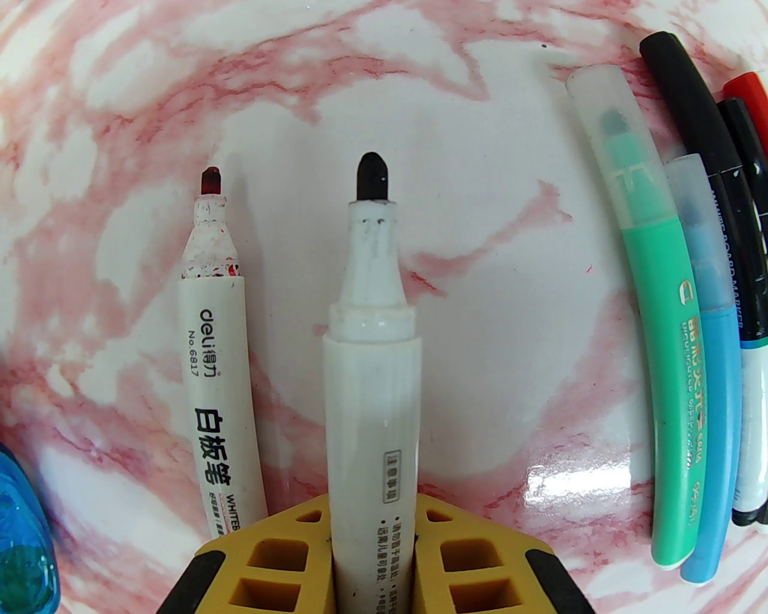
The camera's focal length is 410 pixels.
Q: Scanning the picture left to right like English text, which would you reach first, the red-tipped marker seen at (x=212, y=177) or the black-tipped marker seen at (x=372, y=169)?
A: the red-tipped marker
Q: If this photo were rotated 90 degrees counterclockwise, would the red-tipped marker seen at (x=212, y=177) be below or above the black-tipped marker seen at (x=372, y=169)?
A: below
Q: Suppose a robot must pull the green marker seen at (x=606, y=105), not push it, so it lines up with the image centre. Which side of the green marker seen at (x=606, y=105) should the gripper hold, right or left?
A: left
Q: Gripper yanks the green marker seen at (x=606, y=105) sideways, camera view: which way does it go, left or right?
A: left
